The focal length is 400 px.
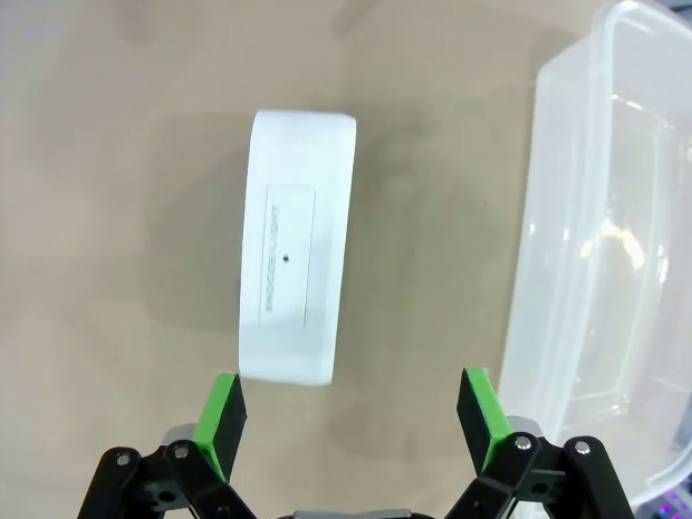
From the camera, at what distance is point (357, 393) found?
27.6cm

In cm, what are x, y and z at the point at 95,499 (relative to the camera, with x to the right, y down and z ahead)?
(-6.1, 5.8, 7.3)

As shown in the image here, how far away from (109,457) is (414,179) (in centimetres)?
22.2

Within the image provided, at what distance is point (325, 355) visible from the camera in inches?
7.58

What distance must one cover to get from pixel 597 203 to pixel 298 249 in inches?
5.52

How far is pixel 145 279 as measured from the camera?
0.244 m

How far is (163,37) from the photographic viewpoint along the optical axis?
21.5cm

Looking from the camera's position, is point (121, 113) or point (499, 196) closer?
point (121, 113)

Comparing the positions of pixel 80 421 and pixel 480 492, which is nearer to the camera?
pixel 480 492

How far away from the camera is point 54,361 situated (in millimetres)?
246

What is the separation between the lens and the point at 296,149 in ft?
0.568

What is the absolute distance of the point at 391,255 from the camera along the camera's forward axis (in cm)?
26.0

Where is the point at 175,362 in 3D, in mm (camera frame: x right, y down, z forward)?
(-117, 70, 257)

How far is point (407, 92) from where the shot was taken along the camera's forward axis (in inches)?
9.49

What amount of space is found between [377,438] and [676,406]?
0.295m

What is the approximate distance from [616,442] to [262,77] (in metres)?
0.414

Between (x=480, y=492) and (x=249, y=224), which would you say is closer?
(x=480, y=492)

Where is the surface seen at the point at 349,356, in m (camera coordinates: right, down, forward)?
(0.003, 0.066, 0.270)

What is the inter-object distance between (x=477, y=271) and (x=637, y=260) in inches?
6.21

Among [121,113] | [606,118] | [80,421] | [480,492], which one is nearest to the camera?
[480,492]

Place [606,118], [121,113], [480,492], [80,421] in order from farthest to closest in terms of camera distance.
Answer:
[80,421] > [121,113] > [606,118] > [480,492]

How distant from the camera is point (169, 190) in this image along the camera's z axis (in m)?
0.236

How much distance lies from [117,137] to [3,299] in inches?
6.28
